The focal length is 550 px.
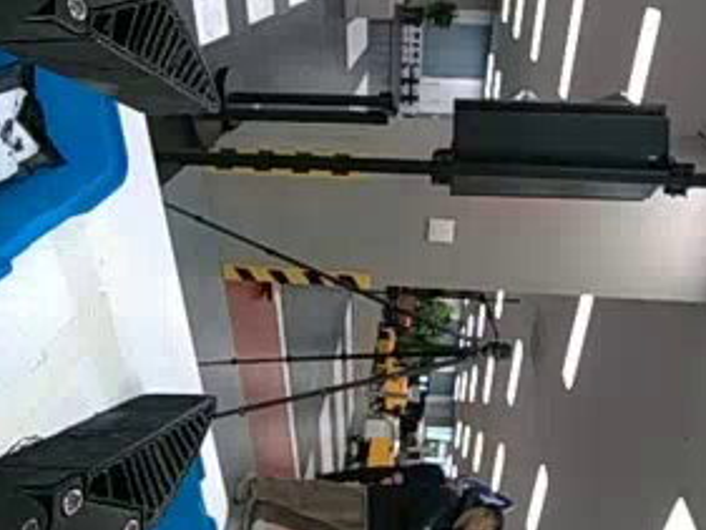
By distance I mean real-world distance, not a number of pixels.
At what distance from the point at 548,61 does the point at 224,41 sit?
5187 millimetres

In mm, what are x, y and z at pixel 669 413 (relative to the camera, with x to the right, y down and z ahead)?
(2001, 941, 3248)

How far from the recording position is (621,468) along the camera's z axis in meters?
3.95

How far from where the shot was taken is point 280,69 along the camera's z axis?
12.656 ft

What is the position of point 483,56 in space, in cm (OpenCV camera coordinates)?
(256.4, -409.0, 1032.8)

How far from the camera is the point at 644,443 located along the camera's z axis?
3609 mm

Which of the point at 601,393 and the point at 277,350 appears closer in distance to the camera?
the point at 277,350

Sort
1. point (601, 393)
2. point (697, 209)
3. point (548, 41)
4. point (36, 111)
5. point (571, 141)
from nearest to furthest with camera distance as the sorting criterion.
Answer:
point (36, 111), point (571, 141), point (697, 209), point (601, 393), point (548, 41)

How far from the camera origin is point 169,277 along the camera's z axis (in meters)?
0.77

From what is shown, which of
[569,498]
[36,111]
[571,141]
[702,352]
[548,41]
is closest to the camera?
[36,111]

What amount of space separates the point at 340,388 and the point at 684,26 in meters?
3.31

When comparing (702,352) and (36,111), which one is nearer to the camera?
(36,111)

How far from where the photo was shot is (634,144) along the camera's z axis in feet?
5.55

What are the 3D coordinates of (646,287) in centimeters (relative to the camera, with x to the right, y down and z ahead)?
(154.0, 11.9, 269.8)

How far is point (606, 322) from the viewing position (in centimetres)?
449.2

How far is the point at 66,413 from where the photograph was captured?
576 millimetres

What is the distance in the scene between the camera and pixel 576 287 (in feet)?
9.06

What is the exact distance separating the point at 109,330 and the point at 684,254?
8.998 feet

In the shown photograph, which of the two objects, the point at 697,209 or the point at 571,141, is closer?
the point at 571,141

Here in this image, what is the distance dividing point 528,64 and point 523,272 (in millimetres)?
6039

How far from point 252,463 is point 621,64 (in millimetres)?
4351

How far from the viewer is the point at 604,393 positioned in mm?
4437

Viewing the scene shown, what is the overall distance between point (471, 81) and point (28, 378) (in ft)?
36.06
